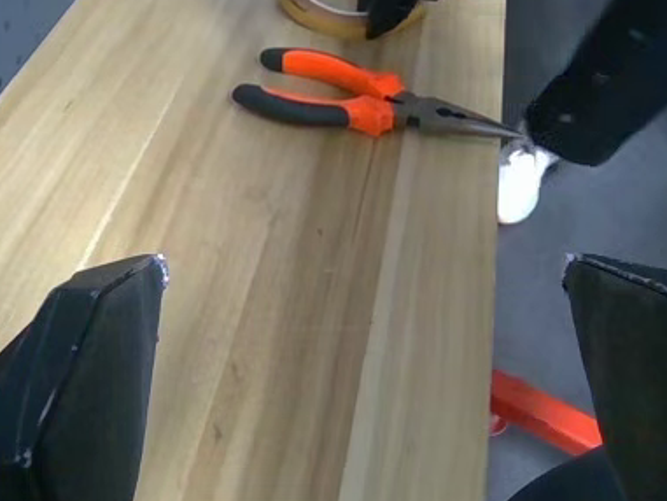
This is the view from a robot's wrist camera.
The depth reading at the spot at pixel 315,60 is forty-two centimetres.
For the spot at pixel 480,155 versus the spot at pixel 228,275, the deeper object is the spot at pixel 480,155.
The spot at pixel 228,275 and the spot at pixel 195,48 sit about eighteen centimetres from each other.
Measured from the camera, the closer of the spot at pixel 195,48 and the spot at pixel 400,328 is the spot at pixel 400,328.
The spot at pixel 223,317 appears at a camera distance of thirty-two centimetres.
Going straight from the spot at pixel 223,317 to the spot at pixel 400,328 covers eight centimetres.
